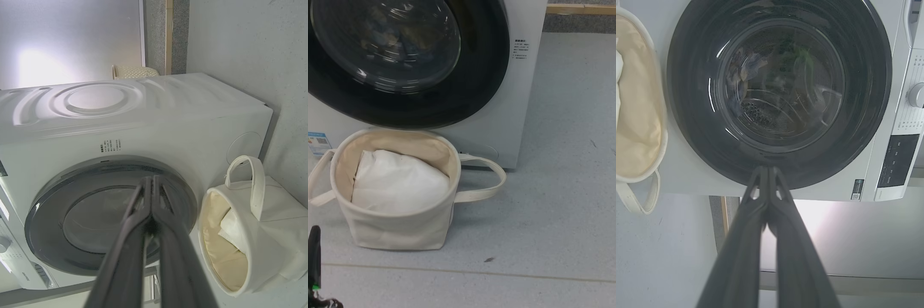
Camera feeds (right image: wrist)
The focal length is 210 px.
how far away is the spot at pixel <916, 49> from the camera in this shot
(Unit: centimeters) Round it. Spell it out. forty-two centimetres
The spot at pixel <893, 19> is how far from the camera in centimeters? Round it. Spell it out. forty centimetres
Please tell me the depth of the spot at pixel <917, 60> as seen from the camera. (Unit: centimeters) Round it. Spell it out. forty-three centimetres
What distance is the spot at pixel <916, 62> from the camera at in centimeters? Round it. Spell it out. forty-four centimetres
Between the spot at pixel <899, 61> and the spot at pixel <916, 49>, what's the distance in centimeters? Round it. Spell it out. four centimetres
